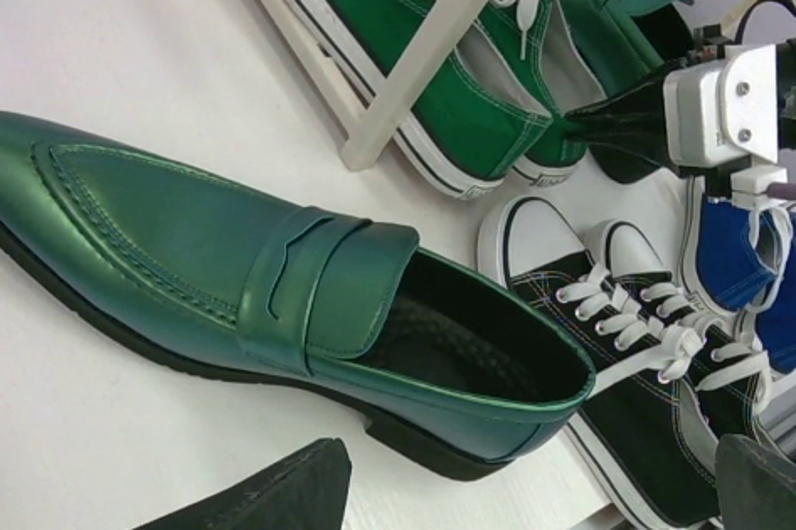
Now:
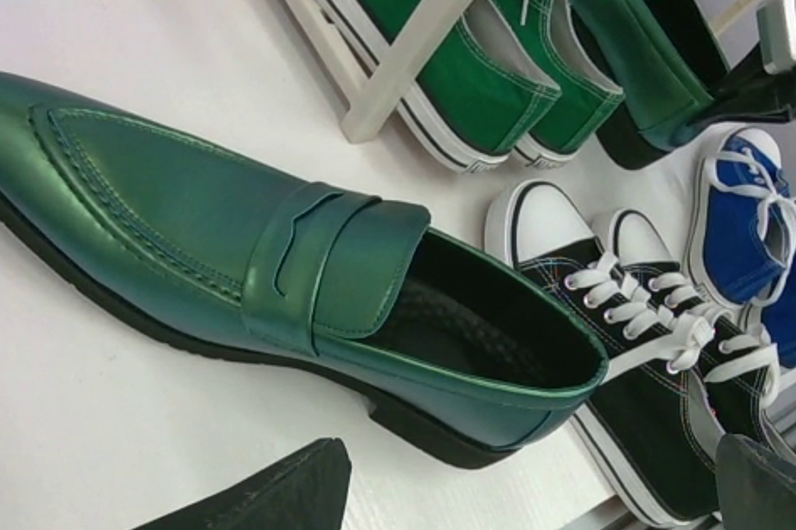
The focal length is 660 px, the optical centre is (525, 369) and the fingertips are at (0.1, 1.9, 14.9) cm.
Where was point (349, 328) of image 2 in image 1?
[341, 349]
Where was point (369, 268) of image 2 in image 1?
[360, 289]
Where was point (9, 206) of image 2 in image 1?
[13, 238]
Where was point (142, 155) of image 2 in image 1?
[140, 186]
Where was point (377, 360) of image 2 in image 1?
[369, 378]
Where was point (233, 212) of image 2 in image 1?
[228, 239]
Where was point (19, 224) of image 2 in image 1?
[23, 255]
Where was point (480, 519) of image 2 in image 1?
[476, 529]
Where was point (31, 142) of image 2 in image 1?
[33, 177]
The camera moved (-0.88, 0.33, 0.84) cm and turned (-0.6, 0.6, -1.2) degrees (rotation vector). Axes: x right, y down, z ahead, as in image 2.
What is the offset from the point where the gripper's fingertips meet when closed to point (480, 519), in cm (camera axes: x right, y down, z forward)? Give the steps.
Match in image 1: (476, 529)
Lens distortion: small
Without the rotation = (476, 529) rotated by (0.6, -0.6, 1.2) degrees = (466, 521)
Shift in x = 466 - 480 = -14 px
Pixels from centre = 466 - 525 = -59 px
Depth = (focal length * move right - pixels from centre * move ahead) / shift = (660 * (-0.88) - (-59) * 0.84) / (-14) = (-580.8 - (-49.56)) / (-14) = -531.24 / (-14) = 37.9 cm
Right of the camera = (x - centre x) * depth / focal length = (480 - 525) * 37.9 / 660 = -2.6 cm
Down from the camera = (y - centre y) * depth / focal length = (519 - 369) * 37.9 / 660 = 8.6 cm
From the fingertips = (right, down, depth) - fingertips = (-2.6, 8.6, 37.9) - (0.1, 1.9, 14.9) = (-2.7, 6.7, 23.0) cm
Between the fingers? no
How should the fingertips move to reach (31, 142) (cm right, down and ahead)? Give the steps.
Match in image 1: (33, 177)
Lens distortion: too large to triangulate
Estimated depth: about 24.4 cm
Right of the camera: about -18.6 cm
Down from the camera: about -8.5 cm
From the fingertips = (right, down, depth) - fingertips = (-18.6, -8.5, 24.4) - (0.1, 1.9, 14.9) = (-18.7, -10.4, 9.5) cm
Between the fingers? no
